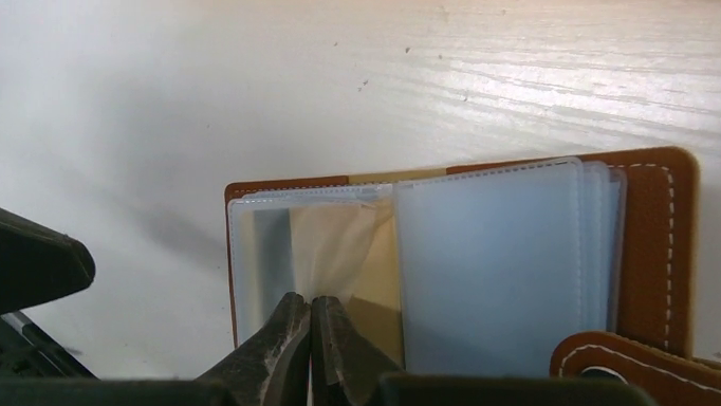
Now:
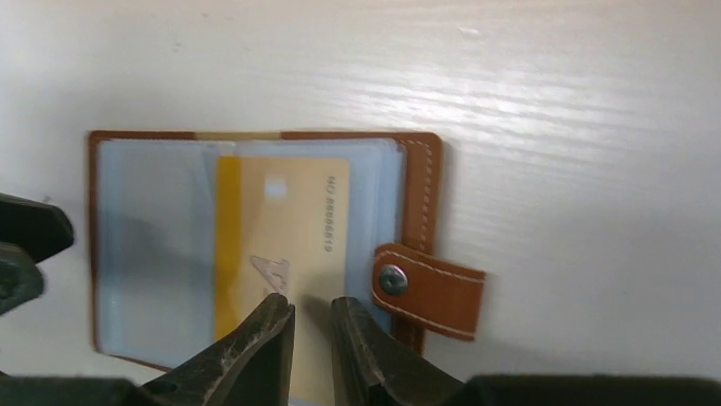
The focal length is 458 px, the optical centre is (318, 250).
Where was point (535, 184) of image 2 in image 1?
out of view
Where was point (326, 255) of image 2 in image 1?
hidden
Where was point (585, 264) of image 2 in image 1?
out of view
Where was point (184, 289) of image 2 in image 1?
hidden
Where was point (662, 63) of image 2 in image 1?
out of view
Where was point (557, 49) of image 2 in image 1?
out of view
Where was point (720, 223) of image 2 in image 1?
out of view
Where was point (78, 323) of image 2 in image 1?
hidden
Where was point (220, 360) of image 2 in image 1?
on the gripper
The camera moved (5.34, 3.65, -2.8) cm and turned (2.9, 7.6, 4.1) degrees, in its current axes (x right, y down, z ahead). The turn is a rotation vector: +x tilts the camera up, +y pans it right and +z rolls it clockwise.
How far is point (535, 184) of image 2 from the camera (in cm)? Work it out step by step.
In image 1: out of view, so can't triangulate
Estimated depth ≈ 13.2 cm
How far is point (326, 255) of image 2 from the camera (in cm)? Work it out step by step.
In image 1: hidden, so can't triangulate
Estimated depth ≈ 15.7 cm
